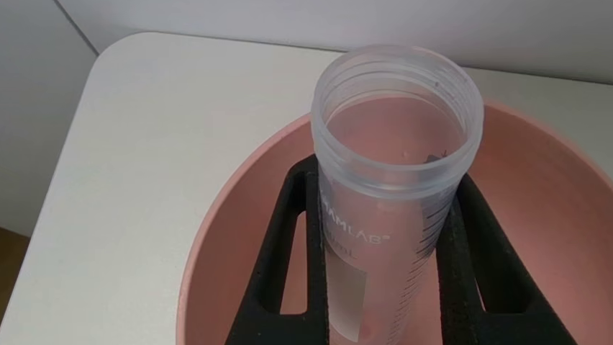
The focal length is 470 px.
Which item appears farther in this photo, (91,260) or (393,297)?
(91,260)

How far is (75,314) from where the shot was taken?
0.714 feet

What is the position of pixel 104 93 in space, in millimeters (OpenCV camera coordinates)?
(-107, -42, 256)

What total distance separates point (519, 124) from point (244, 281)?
11.3 cm

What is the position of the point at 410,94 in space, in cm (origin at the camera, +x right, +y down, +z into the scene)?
(2.5, -1.9, 11.0)

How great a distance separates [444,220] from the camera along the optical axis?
0.107m

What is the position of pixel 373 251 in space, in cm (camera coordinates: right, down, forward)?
(1.6, 1.9, 10.9)

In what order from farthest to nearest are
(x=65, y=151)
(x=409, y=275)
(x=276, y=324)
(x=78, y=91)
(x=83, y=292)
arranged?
(x=78, y=91) > (x=65, y=151) > (x=83, y=292) > (x=409, y=275) > (x=276, y=324)

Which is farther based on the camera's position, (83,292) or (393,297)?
(83,292)

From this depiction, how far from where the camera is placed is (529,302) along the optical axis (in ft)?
0.253

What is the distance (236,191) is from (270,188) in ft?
0.059

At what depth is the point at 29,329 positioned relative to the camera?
21.6cm

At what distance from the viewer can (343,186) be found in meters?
0.097

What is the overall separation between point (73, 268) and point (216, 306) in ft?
0.352

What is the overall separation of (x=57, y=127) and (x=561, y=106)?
380mm

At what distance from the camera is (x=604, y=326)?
5.87 inches

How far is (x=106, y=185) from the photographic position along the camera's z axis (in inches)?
9.39

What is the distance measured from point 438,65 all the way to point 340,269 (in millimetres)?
56

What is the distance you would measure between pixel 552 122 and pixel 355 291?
173mm

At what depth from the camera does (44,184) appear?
0.560 meters

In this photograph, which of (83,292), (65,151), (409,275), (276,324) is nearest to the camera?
(276,324)

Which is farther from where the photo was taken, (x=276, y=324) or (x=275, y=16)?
(x=275, y=16)

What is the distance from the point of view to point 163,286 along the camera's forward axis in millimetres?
220
